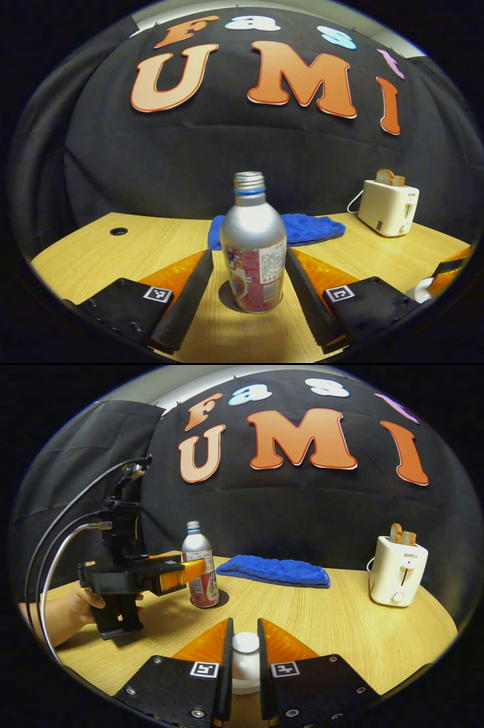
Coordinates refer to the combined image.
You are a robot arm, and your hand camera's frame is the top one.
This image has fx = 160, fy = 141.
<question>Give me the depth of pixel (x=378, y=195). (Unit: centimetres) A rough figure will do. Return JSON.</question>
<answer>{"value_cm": 30}</answer>
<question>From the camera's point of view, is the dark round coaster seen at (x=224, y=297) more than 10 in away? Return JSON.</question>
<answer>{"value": false}</answer>
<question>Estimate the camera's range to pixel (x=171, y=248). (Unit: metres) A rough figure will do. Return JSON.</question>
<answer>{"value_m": 0.27}</answer>
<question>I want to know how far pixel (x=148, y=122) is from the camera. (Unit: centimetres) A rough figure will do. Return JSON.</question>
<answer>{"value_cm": 36}</answer>
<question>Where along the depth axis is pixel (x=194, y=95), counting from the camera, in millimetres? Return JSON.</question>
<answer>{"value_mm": 358}</answer>
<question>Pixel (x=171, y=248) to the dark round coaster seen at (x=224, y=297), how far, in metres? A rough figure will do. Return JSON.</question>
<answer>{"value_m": 0.17}</answer>
